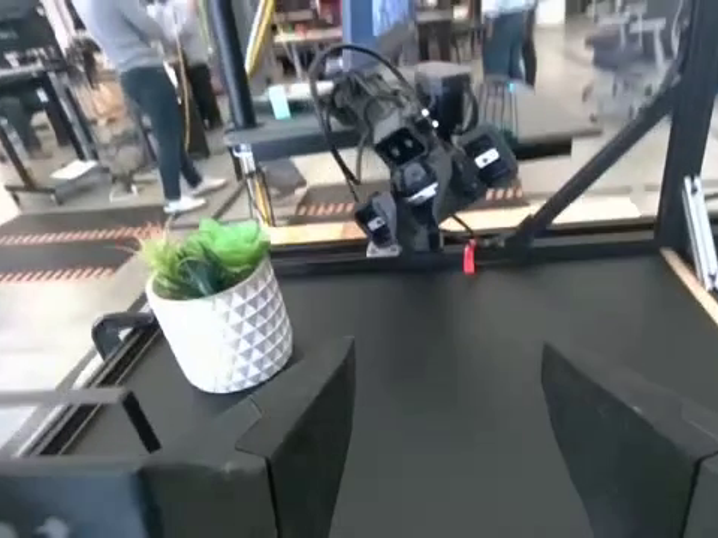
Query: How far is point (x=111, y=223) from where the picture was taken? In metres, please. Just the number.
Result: 3.43
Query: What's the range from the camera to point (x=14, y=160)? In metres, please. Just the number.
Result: 3.95
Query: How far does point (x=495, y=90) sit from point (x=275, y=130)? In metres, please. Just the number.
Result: 0.68
